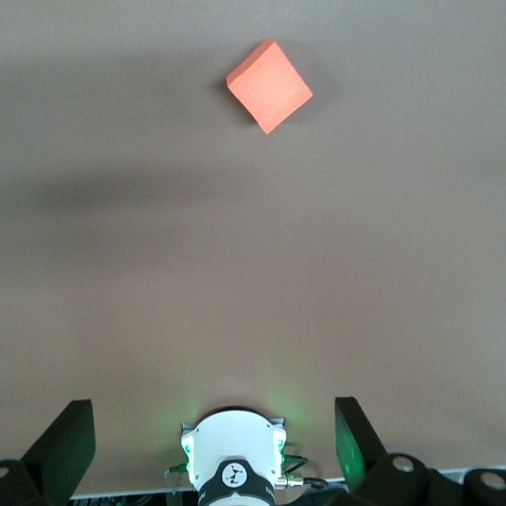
1. Measure how far the orange block @ (266, 83) sits above or below the gripper's centerline in the wrist view. Use mm.
Up: 196 mm
2. Compute the depth of the orange block @ (266, 83) in camera coordinates. Use mm.
390 mm
3. Does aligning the hand with the orange block @ (266, 83) involve moving right? Write 1 for yes and 0 for no.
1
